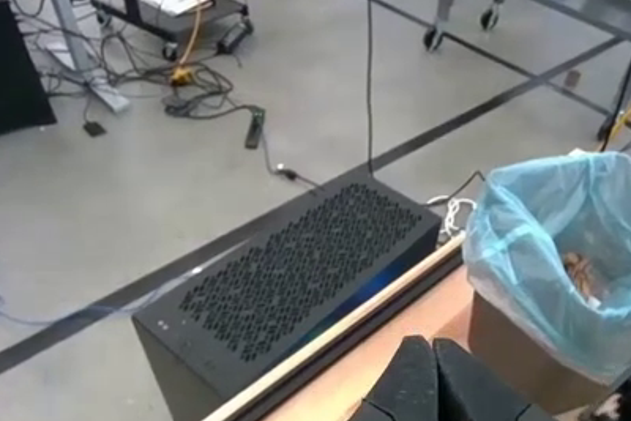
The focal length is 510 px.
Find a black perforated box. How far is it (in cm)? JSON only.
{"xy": [221, 328], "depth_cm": 86.4}
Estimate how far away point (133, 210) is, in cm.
182.6
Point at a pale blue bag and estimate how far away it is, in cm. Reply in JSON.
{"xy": [586, 205], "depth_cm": 59.7}
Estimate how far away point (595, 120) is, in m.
2.794
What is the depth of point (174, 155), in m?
2.080
